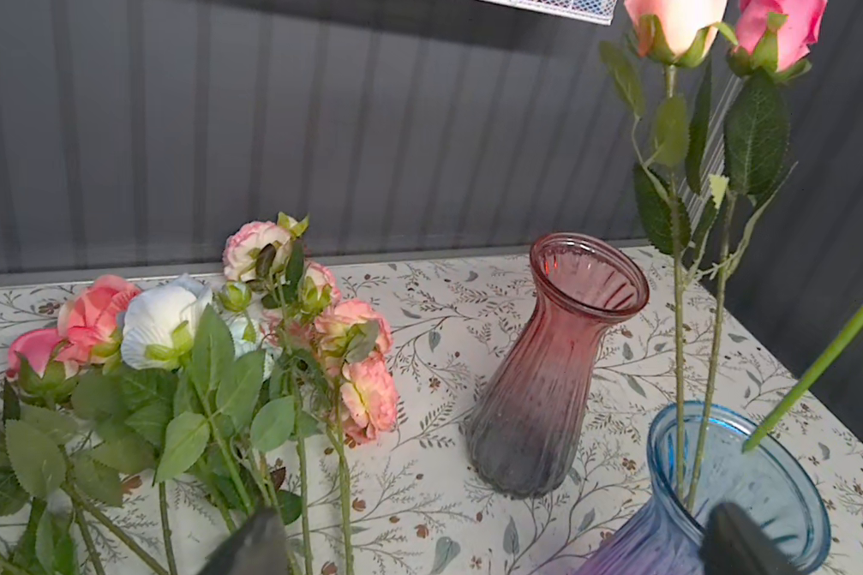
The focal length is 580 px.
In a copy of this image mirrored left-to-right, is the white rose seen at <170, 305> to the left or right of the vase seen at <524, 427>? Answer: right
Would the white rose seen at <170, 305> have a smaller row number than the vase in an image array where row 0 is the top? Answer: yes
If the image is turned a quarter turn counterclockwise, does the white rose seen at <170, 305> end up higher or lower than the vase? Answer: lower
